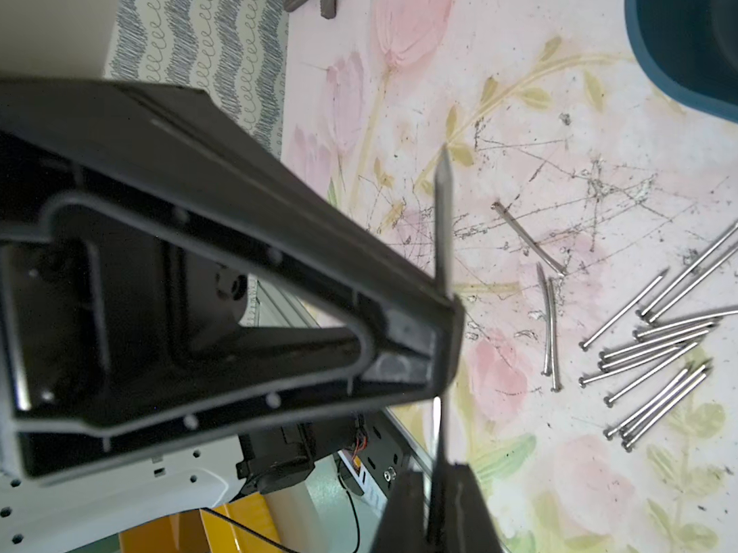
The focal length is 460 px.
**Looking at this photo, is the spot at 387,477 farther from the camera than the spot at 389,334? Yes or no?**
Yes.

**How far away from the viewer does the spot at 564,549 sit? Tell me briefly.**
Approximately 13.0 inches.

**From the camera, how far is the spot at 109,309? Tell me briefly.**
Around 3.5 inches.

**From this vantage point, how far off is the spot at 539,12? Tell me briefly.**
Close to 10.9 inches.

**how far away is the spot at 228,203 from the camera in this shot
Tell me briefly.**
Roughly 2.9 inches from the viewpoint.

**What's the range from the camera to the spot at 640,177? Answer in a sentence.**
Its depth is about 9.5 inches.

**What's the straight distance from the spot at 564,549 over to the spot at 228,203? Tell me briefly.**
Close to 14.3 inches.

